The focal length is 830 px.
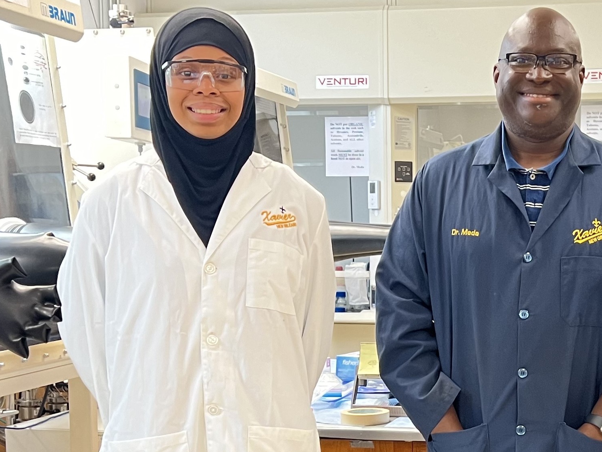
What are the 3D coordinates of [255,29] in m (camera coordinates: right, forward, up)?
(-0.21, 3.79, 0.90)

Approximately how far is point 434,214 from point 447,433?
398mm

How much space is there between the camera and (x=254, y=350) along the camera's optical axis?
50.7 inches

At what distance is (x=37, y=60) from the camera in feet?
5.91

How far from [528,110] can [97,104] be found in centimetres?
134

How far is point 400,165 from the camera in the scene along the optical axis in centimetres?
386

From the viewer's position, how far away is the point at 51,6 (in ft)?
4.90

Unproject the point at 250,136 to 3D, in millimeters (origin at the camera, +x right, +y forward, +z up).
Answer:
(-85, 1423, 152)

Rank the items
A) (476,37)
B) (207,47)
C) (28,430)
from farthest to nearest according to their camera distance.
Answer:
(476,37) > (28,430) > (207,47)

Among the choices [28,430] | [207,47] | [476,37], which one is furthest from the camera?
[476,37]

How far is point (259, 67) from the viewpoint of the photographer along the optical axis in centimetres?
376

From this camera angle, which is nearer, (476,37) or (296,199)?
(296,199)

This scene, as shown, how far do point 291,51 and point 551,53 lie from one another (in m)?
2.43

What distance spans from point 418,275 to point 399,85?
7.40 ft

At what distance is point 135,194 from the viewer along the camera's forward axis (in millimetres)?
1338

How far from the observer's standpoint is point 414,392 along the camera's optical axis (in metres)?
1.47

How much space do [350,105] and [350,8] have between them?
44cm

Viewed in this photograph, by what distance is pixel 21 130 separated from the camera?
5.81 feet

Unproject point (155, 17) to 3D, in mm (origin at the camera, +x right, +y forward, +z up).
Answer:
(-702, 4060, 1006)

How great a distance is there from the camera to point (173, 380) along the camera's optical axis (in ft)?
4.19

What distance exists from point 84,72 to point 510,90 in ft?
4.72

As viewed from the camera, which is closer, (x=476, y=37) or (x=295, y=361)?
(x=295, y=361)

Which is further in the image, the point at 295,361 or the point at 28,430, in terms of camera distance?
the point at 28,430
